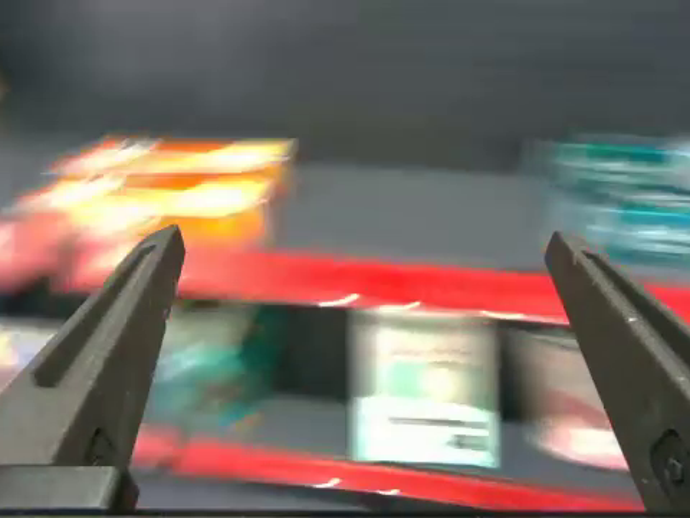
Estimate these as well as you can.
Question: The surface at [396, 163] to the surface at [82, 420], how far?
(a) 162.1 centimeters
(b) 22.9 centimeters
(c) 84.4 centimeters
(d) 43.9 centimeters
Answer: d

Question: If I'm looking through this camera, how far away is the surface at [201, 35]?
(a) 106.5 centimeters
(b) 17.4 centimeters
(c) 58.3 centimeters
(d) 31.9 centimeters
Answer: c

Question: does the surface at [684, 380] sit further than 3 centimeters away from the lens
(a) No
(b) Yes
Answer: b

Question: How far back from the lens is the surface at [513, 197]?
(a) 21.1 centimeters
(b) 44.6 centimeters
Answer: b

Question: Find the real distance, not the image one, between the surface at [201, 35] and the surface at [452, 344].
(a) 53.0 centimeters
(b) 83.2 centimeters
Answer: a

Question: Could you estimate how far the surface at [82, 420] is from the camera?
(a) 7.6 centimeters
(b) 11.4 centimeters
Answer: a

